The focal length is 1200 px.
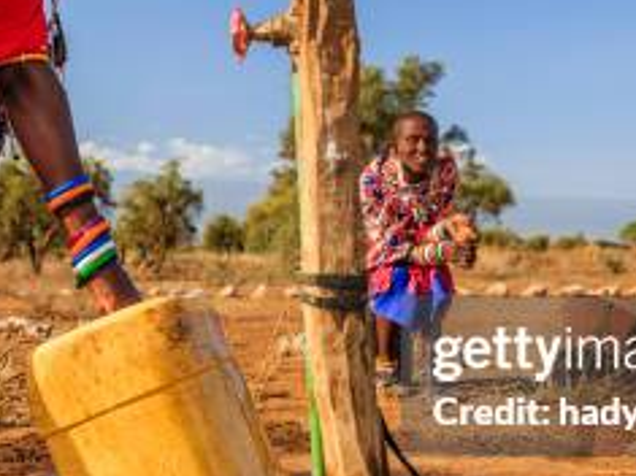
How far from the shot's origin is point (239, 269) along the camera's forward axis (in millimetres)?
19461

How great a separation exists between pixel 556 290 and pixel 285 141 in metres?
11.0

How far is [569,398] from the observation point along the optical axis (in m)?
6.37

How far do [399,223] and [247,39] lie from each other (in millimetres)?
4214

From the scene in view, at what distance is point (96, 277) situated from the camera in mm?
2733

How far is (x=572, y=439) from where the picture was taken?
5.71m

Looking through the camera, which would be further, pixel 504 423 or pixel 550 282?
pixel 550 282

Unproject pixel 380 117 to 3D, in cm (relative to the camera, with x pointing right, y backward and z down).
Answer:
(120, -2351, -236)

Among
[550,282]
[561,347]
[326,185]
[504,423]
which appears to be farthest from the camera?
[550,282]

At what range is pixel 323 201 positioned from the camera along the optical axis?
2.47 meters

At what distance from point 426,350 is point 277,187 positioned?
19209mm

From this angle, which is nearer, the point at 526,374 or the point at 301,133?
the point at 301,133

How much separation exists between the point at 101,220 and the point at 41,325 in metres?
6.94

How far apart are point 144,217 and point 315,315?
692 inches

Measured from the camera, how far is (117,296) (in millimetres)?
2734

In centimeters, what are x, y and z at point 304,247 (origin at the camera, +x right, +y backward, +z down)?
(-3, -248, 2)

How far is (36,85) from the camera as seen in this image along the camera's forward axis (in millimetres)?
2842

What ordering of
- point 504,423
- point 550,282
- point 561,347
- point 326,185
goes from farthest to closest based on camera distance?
1. point 550,282
2. point 561,347
3. point 504,423
4. point 326,185

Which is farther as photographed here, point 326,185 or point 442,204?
point 442,204

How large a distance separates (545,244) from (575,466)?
2171 centimetres

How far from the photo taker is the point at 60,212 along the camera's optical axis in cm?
273

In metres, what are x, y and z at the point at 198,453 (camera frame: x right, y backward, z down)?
(-0.26, -2.64, 0.47)

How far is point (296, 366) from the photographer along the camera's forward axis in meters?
7.84
